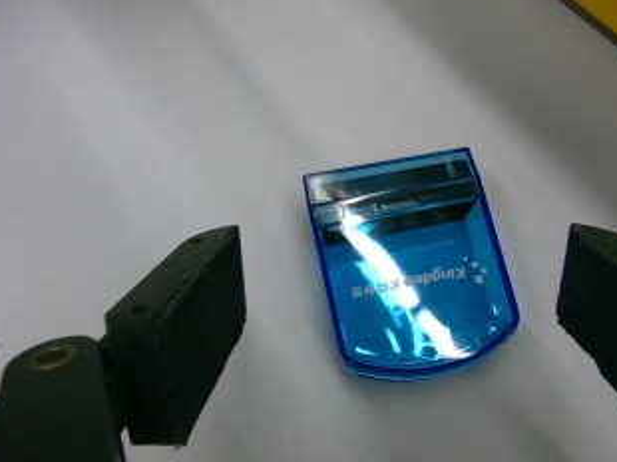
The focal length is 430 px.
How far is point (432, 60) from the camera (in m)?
0.17
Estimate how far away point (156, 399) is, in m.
0.06
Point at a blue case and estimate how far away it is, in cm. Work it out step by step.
Position in the image: (405, 265)
Endpoints: (390, 159), (438, 373)
Apparent size = √((438 - 390)² + (373 - 159)²) = 219 px
Physical size ≈ 5.9 cm
Depth = focal length · physical size / apparent size = 430 · 5.9 / 219 = 11.6 cm
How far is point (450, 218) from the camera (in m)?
0.12
